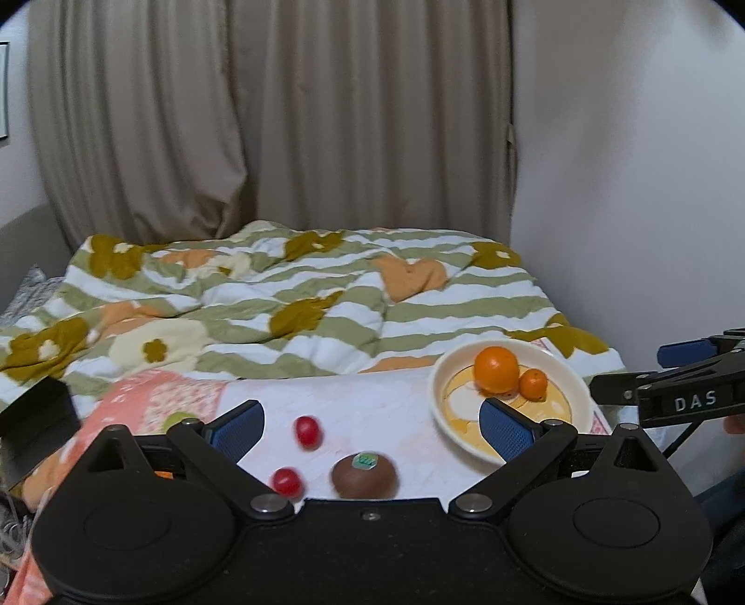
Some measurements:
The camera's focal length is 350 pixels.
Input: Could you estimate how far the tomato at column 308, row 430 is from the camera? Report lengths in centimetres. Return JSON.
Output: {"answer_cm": 34.9}
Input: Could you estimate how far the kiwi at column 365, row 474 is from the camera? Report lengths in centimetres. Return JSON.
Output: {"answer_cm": 28.6}
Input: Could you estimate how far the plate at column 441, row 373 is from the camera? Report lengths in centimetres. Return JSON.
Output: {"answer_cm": 40.6}
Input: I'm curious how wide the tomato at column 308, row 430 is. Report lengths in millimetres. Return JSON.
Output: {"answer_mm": 30}
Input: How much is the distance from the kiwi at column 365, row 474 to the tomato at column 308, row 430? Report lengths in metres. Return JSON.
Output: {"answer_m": 0.091}
